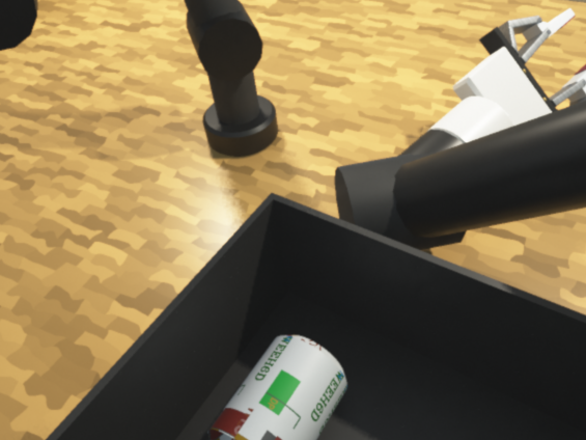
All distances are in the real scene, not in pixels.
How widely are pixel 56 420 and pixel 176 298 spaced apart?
0.173m

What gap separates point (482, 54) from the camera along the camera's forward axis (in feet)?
2.417

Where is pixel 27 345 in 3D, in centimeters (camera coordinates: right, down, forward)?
(-23.5, 11.0, 47.7)

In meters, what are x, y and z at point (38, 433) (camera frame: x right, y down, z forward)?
(-0.197, 0.166, 0.420)

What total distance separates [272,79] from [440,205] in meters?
0.418

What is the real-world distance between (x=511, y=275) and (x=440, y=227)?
119 millimetres

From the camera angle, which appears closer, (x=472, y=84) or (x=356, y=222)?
(x=356, y=222)

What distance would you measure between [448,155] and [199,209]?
0.936 ft

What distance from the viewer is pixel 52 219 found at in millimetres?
586

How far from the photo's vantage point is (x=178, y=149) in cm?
65.1

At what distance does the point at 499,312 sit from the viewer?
0.345 m

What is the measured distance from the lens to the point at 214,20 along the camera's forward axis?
51.9 centimetres

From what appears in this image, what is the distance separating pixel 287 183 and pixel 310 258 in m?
0.179

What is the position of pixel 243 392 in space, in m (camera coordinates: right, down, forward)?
(-0.034, 0.116, 0.363)

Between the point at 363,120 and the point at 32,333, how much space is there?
427mm

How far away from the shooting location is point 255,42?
54.0 cm

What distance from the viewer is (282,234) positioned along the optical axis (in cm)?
42.8

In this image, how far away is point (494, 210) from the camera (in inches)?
14.35

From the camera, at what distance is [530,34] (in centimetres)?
53.3
